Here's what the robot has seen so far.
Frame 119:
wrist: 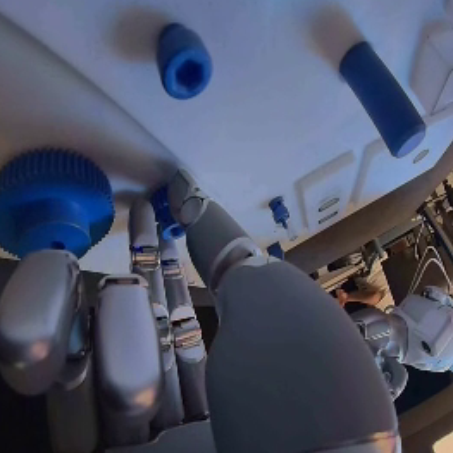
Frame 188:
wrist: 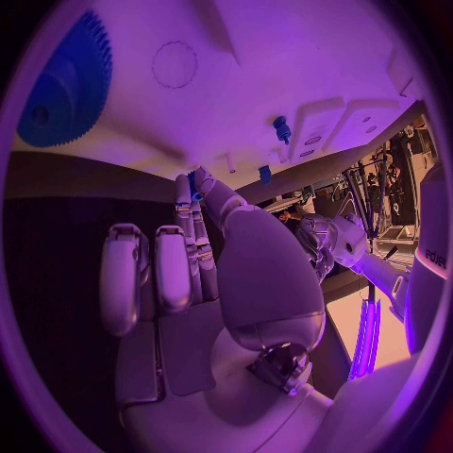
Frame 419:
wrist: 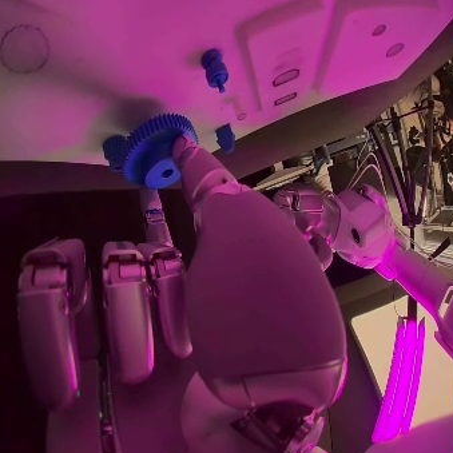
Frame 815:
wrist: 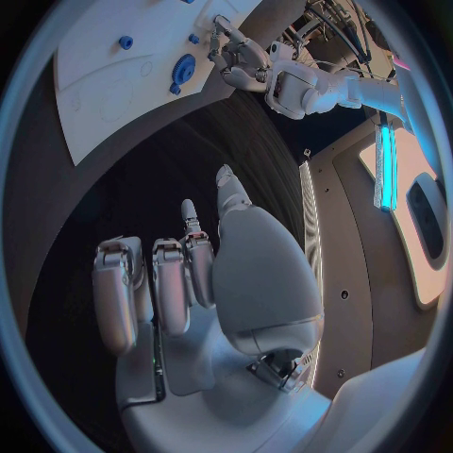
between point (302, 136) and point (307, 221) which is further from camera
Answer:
point (302, 136)
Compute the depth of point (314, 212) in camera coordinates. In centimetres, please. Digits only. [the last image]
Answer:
156.7
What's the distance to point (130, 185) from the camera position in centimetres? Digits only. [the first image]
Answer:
11.4
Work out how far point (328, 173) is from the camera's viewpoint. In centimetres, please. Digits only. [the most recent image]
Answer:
158.6
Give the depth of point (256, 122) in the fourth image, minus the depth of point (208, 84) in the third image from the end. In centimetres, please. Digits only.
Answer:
146.8
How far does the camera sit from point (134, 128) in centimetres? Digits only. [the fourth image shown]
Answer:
21.8
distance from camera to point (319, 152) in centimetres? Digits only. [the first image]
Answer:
15.8
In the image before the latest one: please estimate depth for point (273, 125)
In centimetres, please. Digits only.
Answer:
25.4
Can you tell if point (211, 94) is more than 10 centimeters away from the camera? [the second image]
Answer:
no
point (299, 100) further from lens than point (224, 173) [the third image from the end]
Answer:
no
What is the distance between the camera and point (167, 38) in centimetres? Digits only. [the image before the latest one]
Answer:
6.9
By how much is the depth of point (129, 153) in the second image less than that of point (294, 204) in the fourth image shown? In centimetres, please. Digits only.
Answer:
152.6
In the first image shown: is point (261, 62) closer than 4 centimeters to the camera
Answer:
no
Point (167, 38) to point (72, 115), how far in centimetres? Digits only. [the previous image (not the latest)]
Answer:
7.0
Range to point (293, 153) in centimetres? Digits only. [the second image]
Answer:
16.0
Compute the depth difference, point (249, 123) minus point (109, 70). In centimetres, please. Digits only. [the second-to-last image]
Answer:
14.9
